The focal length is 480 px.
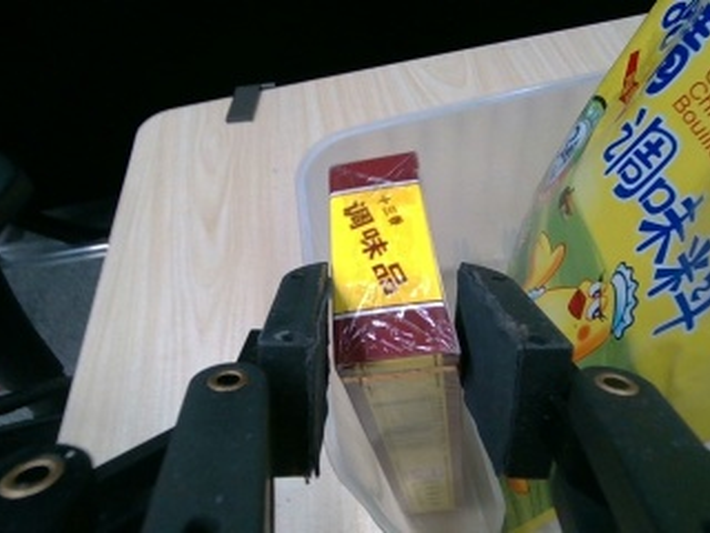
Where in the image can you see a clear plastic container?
(409, 134)

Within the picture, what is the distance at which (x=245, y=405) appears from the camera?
0.203 ft

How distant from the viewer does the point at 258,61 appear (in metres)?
0.802

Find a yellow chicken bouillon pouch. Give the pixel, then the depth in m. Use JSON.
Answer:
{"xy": [677, 223], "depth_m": 0.107}

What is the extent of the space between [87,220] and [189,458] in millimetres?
1288

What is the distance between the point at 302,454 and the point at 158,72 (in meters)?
0.878

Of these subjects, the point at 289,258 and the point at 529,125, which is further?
the point at 289,258

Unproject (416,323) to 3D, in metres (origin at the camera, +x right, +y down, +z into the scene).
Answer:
(0.011, 0.010, 0.085)

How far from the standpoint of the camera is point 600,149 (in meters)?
0.133

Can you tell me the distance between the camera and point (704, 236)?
0.331ft

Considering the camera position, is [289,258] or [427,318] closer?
[427,318]

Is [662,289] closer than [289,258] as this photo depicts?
Yes

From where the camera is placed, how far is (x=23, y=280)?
1193mm

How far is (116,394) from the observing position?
23.7cm

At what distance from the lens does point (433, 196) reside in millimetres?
231

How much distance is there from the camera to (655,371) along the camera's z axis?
0.097 meters

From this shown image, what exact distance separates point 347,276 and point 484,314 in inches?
1.06

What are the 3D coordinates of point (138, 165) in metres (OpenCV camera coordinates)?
(-0.159, -0.074, 0.350)

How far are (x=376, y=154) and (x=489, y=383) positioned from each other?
0.145 metres
